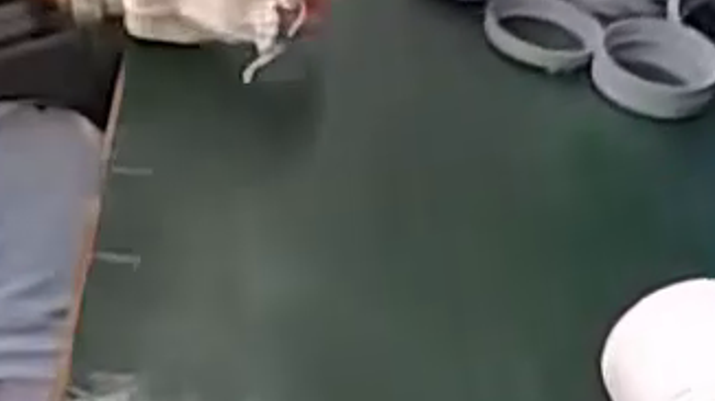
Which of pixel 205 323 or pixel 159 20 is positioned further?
pixel 159 20

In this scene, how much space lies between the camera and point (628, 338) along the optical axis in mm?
420

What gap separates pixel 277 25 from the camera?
1.829 ft

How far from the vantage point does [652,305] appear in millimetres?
422

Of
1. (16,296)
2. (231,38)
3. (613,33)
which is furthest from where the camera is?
(16,296)

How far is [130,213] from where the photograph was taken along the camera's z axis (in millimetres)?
477

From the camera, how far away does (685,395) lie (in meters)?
0.389

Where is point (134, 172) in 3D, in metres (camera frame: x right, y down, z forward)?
(-0.087, -0.011, 0.498)

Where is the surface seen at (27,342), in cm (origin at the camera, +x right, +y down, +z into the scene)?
(-19.4, 8.4, 74.2)

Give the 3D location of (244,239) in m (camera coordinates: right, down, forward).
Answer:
(-0.043, 0.015, 0.486)

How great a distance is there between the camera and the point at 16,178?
2.350ft

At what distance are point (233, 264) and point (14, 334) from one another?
1.023 ft

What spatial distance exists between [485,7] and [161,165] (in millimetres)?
218

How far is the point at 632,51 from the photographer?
25.25 inches

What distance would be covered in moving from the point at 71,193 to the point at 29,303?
67mm

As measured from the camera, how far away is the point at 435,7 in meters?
0.662

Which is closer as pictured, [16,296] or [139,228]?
[139,228]

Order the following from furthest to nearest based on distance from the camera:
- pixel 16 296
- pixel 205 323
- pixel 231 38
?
pixel 16 296 → pixel 231 38 → pixel 205 323

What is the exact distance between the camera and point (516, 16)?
0.665 meters

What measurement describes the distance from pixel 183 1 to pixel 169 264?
0.144 metres

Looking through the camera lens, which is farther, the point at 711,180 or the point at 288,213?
the point at 711,180

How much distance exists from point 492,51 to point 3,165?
283 mm

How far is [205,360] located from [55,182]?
0.293 m
